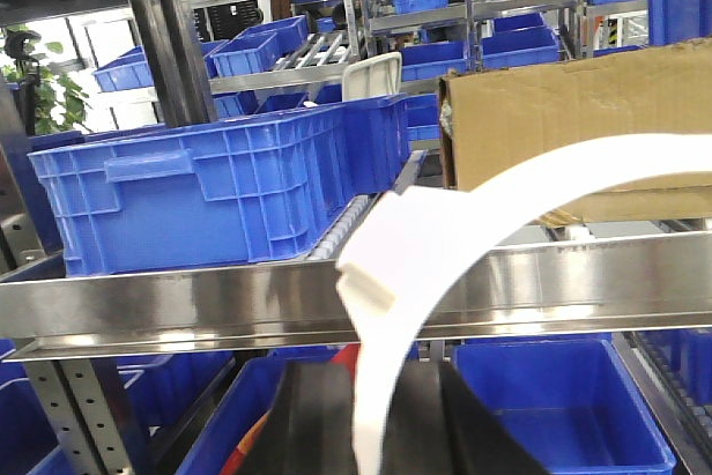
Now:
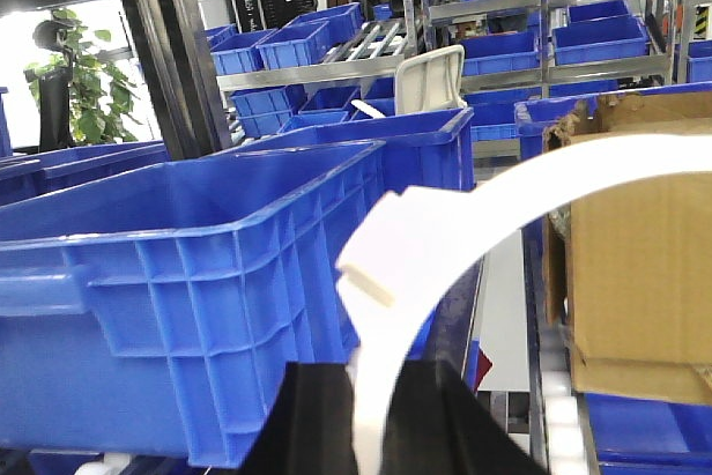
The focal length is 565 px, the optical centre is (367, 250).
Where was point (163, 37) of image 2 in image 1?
[166, 39]
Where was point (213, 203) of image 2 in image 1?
hidden
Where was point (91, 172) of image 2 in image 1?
hidden
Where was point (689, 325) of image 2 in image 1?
hidden
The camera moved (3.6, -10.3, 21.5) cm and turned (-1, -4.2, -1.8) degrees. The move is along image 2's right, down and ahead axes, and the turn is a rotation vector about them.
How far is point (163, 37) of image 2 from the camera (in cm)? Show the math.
In image 1: (166, 39)
Lens distortion: small
Without the rotation = (166, 39) rotated by (1, 4.2, 1.8) degrees = (217, 27)
Parallax in x = 217 − 163 = 54 px
Pixels from centre = 217 − 367 = -150 px
Depth = (focal length × move right − pixels from centre × move ahead) / parallax = (565 × 3.6 − (-150) × 21.5) / 54 = (2034 − (-3225)) / 54 = 5259 / 54 = 97.4 cm
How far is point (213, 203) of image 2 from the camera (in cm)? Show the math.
In image 1: hidden, so can't triangulate
Depth by eye ≈ 77.0 cm
